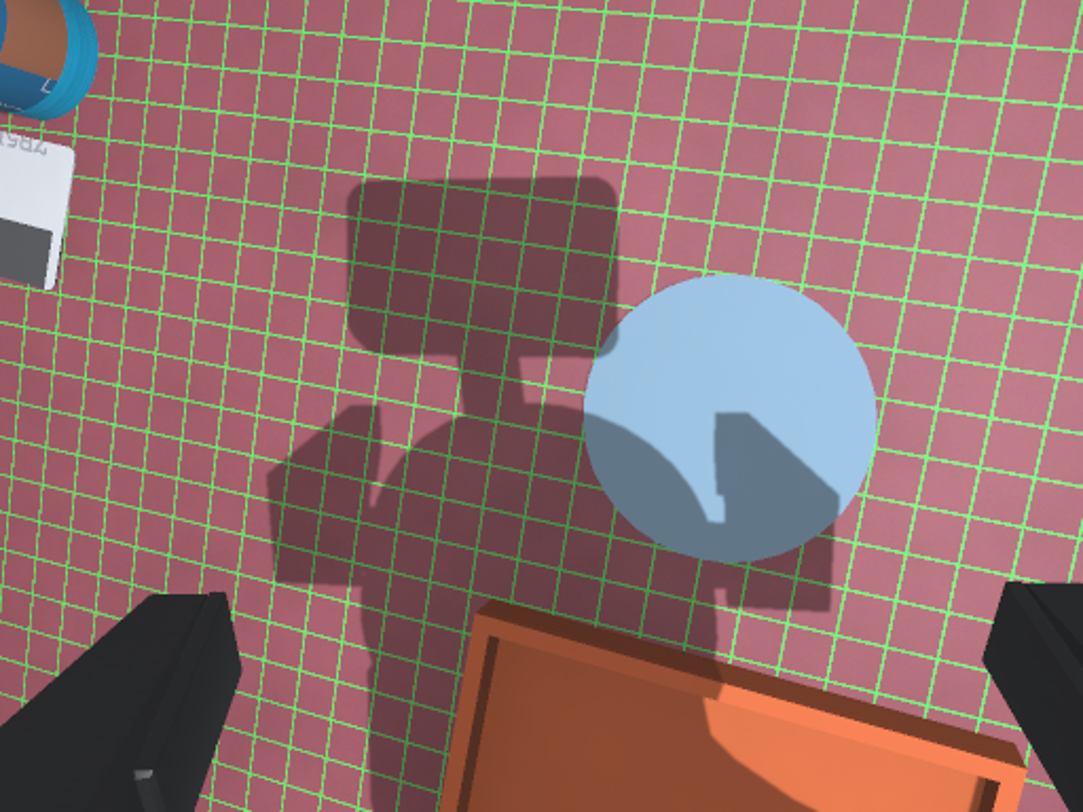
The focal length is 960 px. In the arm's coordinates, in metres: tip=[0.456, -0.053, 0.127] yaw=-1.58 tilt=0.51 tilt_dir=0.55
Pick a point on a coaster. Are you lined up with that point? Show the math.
Coaster: pixel (730, 417)
Spot straight below the gripper: (739, 433)
Offset right in the image ≈ -0.003 m
Offset up in the image ≈ 0.005 m
Image right, in the arm's axes = (cos(yaw), sin(yaw)) = (cos(-1.58), sin(-1.58)) = (-0.009, -1.000)
Image up, in the arm's axes = (-sin(yaw), cos(yaw)) = (1.000, -0.009)
Move = offset right × image right + offset up × image up = -0.003 × (-0.009, -1.000) + 0.005 × (1.000, -0.009) = (0.005, 0.003) m
New position = tip + move = (0.456, -0.053) + (0.005, 0.003) = (0.461, -0.050) m
Length of the move = √(0.005² + 0.003²) = 0.006 m
Lined up (within 0.02 m)? 0.006 < 0.02, so yes
